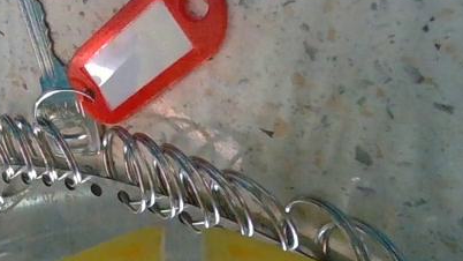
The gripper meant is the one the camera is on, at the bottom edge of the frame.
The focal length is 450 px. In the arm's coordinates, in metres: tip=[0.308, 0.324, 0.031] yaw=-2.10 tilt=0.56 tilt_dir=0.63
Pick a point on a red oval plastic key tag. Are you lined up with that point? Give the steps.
Red oval plastic key tag: at (154, 40)
Where the gripper would land: (221, 206)
Error right in the picture ≈ -0.017 m
Error up in the picture ≈ 0.040 m
Picture right, in the arm's axes = (cos(yaw), sin(yaw)) = (cos(-2.10), sin(-2.10)) = (-0.505, -0.863)
Picture up, in the arm's axes = (-sin(yaw), cos(yaw)) = (0.863, -0.505)
Move = error right * picture right + error up * picture up = -0.017 * (-0.505, -0.863) + 0.040 * (0.863, -0.505) = (0.043, -0.006) m
Target = tip + move = (0.308, 0.324) + (0.043, -0.006) = (0.351, 0.318) m
Distance to move = sqrt(0.043^2 + (-0.006)^2) = 0.043 m
Lined up (within 0.02 m)? 0.043 >= 0.02, so no
